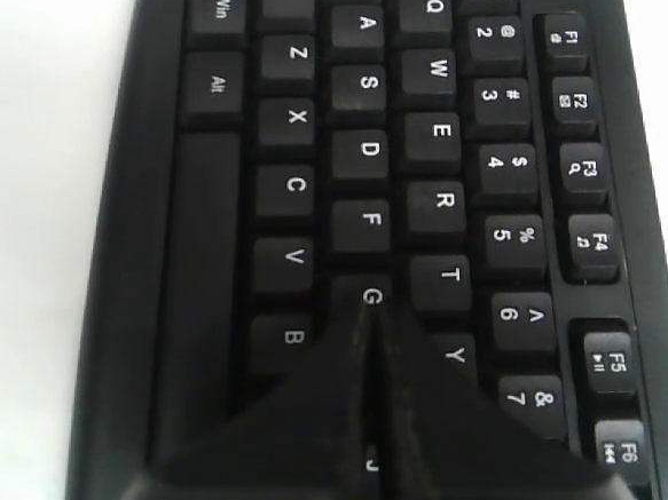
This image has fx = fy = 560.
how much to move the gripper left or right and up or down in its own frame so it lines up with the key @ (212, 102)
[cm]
Left by 4.1 centimetres; up by 4.8 centimetres
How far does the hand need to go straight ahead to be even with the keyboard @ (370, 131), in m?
0.044 metres
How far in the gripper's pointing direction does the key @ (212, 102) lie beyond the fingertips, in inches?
1.9 inches
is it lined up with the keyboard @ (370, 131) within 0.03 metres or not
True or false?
False
